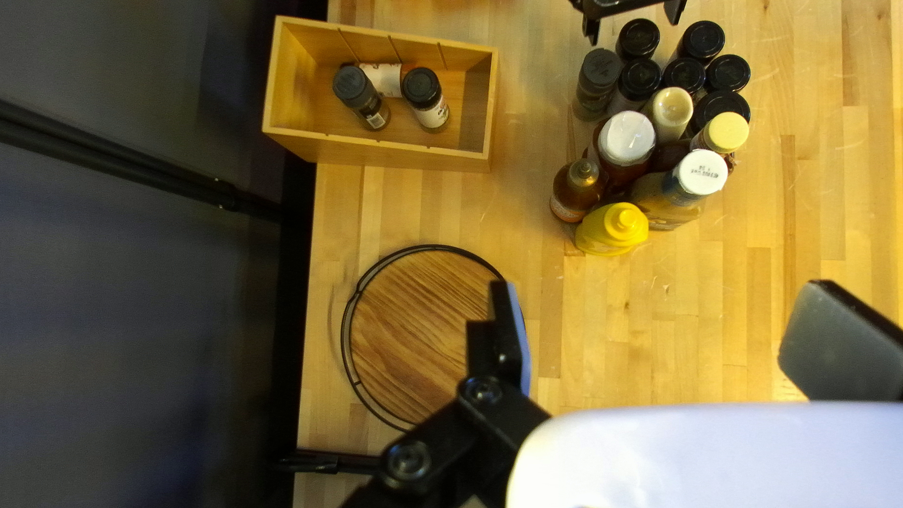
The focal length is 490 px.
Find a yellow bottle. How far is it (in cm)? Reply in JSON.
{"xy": [613, 228], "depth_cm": 51.7}
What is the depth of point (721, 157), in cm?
44.1
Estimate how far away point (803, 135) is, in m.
0.625
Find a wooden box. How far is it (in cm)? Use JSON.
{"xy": [299, 98], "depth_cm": 66.1}
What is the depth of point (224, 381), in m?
0.762
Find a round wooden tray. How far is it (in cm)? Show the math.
Position in the image: (421, 293)
Endpoints: (376, 414), (443, 245)
Size in pixels = √((443 - 376)² + (414 - 245)²) = 182 px
Physical size ≈ 24.0 cm
Distance = focal length · physical size / size in pixels = 490 · 24.0 / 182 = 64.6 cm
